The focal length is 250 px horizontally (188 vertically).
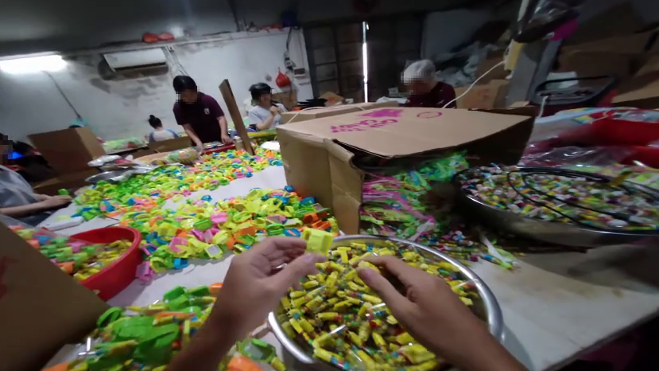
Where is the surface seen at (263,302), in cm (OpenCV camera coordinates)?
(-6.1, 14.3, 20.9)

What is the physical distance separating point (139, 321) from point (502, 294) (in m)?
0.61

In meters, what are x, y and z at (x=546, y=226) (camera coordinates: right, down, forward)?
(0.411, 0.111, 0.559)

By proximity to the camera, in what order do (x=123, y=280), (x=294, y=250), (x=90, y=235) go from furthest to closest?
(x=90, y=235), (x=123, y=280), (x=294, y=250)

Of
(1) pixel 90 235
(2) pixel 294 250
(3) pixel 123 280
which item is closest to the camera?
(2) pixel 294 250

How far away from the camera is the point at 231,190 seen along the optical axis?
120.3 centimetres

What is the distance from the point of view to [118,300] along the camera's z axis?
0.48 metres

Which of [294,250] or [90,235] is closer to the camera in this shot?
[294,250]

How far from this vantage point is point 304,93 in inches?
214.99

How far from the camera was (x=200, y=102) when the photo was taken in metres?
2.06

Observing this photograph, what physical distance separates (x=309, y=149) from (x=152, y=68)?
15.772ft

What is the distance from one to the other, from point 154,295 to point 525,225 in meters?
0.85

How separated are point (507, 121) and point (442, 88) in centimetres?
142.6

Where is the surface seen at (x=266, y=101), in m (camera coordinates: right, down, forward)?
(-0.669, -1.144, 2.610)

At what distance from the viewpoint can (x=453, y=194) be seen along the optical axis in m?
0.73

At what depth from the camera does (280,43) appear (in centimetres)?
471.5

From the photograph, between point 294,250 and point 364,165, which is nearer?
point 294,250

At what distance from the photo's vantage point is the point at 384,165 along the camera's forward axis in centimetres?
77.8

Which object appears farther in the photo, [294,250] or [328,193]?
[328,193]

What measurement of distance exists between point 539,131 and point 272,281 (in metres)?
1.21

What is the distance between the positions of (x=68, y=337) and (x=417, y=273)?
64.9 centimetres

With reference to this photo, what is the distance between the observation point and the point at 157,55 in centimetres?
362.2

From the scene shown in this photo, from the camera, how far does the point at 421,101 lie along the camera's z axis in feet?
6.83
